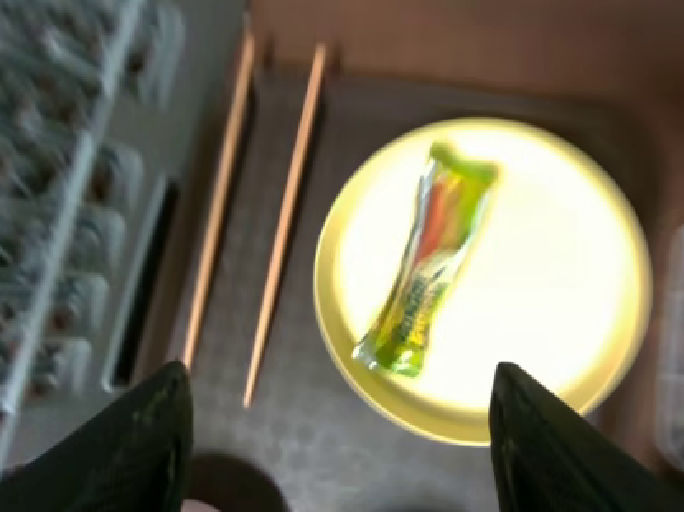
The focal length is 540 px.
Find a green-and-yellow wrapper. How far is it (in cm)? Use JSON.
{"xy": [431, 257], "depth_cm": 32.6}
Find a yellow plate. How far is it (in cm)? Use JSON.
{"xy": [562, 274], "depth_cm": 30.8}
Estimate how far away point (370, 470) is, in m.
0.323
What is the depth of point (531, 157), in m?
0.315
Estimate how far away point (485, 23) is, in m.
0.352
